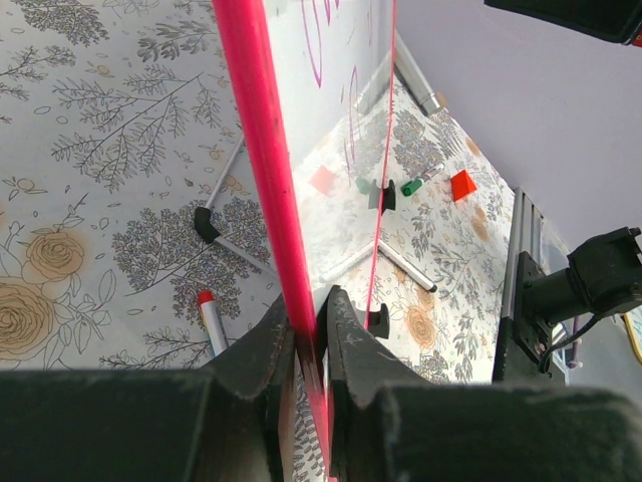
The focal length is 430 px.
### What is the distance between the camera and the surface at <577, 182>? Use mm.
799

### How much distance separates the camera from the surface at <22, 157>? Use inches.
9.4

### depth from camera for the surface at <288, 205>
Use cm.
7.8

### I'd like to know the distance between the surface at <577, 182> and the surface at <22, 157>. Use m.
0.855

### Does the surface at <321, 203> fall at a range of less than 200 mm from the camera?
Yes.

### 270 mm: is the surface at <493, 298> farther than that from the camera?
Yes.

